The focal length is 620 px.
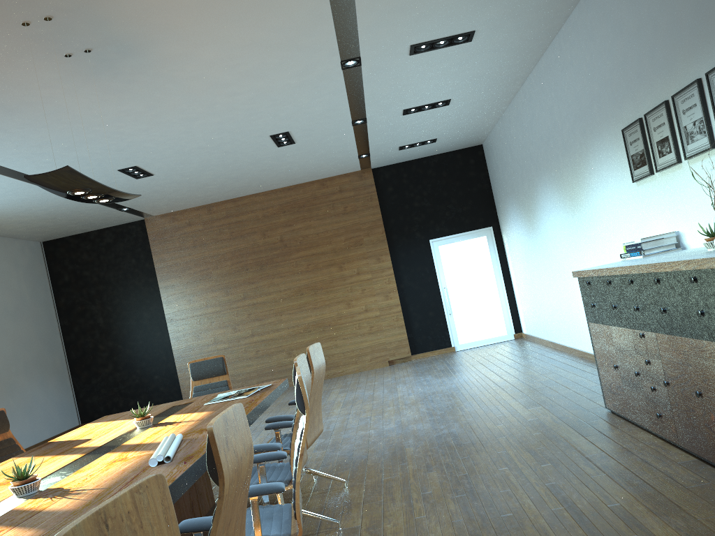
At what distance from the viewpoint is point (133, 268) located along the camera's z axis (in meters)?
11.9

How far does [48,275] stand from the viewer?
1195cm

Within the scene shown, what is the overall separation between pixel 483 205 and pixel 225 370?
275 inches

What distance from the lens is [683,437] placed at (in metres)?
3.90

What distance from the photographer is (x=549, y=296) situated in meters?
9.22

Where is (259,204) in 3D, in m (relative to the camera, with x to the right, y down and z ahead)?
(-1.86, -1.74, 11.70)

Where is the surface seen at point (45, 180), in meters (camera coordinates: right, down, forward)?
(-2.02, -0.75, 4.01)

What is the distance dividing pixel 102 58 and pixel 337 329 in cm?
734

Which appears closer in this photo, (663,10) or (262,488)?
(262,488)

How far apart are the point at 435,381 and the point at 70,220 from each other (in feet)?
22.3

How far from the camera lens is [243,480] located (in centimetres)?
218

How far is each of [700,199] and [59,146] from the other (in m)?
6.32

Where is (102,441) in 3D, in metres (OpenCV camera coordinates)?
(-1.77, 1.00, 4.28)

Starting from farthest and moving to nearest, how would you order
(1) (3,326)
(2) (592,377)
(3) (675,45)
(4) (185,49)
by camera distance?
(1) (3,326) → (2) (592,377) → (4) (185,49) → (3) (675,45)

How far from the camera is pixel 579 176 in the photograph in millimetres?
6864

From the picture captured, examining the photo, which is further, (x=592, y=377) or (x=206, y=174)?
(x=206, y=174)

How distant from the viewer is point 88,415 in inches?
472

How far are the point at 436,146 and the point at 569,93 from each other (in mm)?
4461

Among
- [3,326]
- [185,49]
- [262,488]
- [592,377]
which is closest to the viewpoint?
[262,488]

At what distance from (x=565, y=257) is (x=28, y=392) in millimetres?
8969

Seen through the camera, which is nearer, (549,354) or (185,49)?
(185,49)

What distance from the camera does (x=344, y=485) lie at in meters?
4.79

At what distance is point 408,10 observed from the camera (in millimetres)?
5300
